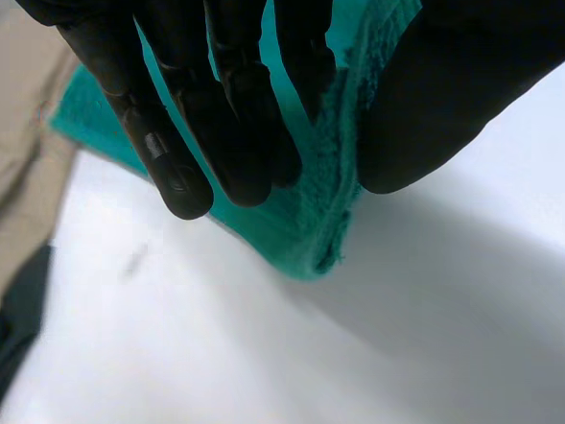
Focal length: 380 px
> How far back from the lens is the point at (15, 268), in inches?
12.7 in
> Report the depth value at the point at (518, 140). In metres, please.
0.203 m
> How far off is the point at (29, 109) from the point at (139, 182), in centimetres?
17.8 cm
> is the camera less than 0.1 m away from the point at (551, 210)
no
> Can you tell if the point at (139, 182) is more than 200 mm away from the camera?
yes
